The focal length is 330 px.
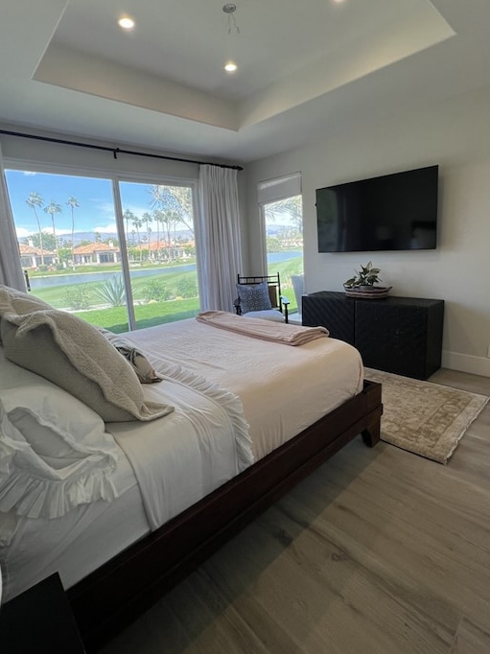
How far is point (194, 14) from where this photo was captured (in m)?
2.14

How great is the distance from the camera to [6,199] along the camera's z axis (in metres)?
3.13

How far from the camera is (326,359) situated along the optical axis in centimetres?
196

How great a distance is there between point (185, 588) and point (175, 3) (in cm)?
330

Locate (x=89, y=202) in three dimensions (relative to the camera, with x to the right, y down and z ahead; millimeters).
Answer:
(-1807, -1462, 3759)

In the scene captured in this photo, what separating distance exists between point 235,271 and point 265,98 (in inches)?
91.8

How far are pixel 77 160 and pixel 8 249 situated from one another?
125cm

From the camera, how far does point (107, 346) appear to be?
132cm

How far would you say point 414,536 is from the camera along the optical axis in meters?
1.63

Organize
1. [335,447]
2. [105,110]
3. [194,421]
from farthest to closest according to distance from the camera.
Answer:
[105,110] > [335,447] > [194,421]

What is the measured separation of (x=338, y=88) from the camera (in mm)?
2636

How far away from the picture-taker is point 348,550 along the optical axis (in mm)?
1578

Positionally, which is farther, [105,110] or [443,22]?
[105,110]

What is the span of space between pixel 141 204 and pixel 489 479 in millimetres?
4317

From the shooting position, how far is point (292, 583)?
1458 millimetres

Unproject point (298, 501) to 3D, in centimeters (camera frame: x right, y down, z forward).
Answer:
(30, 95, 188)

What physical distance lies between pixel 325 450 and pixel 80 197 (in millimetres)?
3671

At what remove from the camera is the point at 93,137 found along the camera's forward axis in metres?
3.58

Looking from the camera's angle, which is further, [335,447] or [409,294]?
[409,294]

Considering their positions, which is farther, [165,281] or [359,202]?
[165,281]

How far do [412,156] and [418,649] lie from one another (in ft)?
12.3

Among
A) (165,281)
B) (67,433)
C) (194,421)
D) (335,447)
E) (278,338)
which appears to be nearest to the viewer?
(67,433)

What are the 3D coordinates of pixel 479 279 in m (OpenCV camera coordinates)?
(2.26, -0.47, 3.08)
